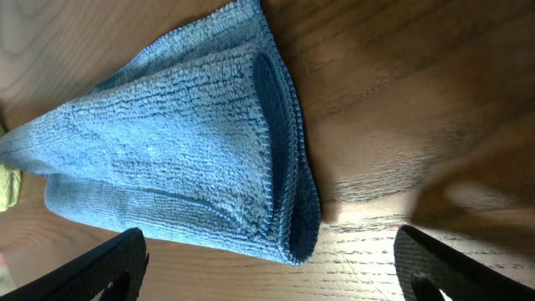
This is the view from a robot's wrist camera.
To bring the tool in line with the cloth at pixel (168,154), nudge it left.
